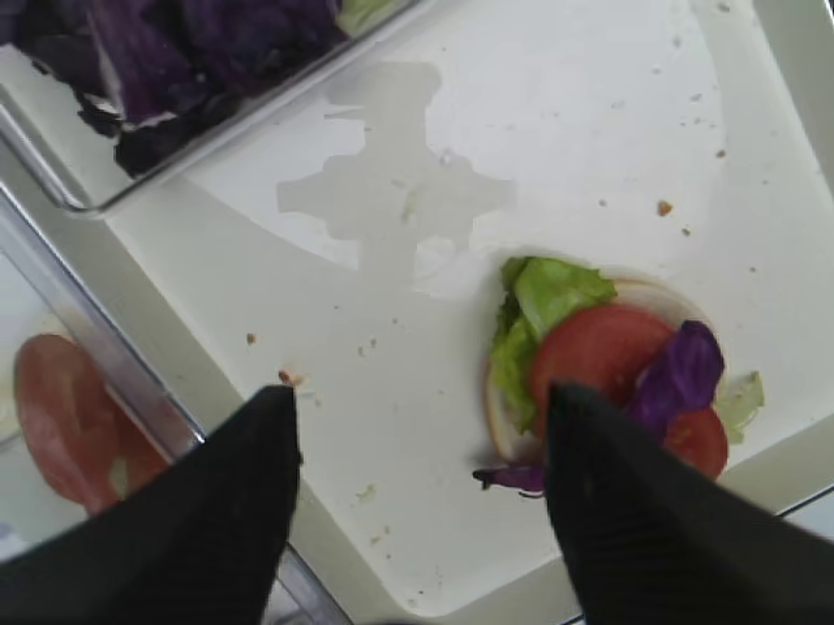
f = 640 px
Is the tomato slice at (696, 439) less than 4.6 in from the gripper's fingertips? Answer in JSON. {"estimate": false}
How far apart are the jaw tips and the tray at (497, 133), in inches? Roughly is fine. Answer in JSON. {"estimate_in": 5}
